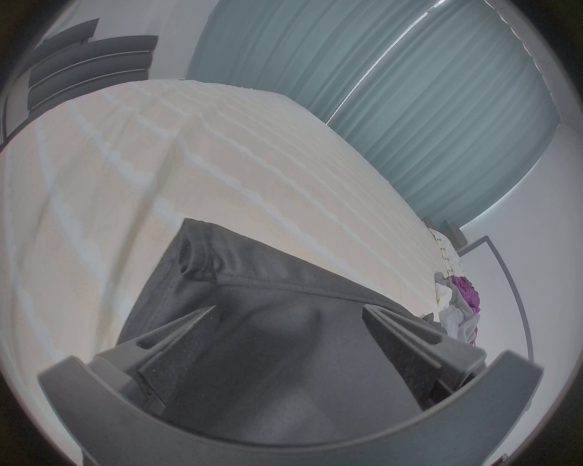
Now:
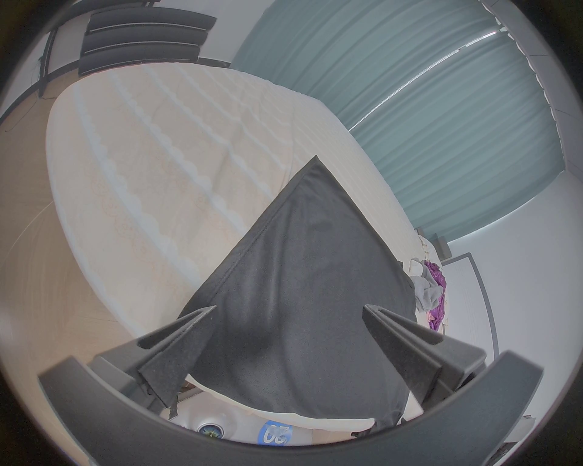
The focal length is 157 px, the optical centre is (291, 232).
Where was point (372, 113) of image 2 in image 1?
[350, 97]
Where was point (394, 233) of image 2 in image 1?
[412, 257]
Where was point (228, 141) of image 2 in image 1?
out of view
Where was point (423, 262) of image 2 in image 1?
[450, 280]
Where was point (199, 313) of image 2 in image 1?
on the gripper
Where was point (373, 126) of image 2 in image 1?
[354, 112]
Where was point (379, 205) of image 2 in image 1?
[386, 221]
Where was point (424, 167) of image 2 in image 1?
[422, 149]
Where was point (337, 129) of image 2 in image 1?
[307, 122]
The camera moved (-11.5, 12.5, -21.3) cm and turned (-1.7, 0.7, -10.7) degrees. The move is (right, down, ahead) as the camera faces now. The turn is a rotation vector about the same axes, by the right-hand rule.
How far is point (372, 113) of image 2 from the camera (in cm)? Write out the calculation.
In image 1: (350, 97)
Lens distortion: too large to triangulate
Depth by eye ~ 113.5 cm
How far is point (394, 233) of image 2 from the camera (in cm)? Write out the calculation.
In image 1: (412, 257)
Lens distortion: too large to triangulate
Depth by eye ~ 61.7 cm
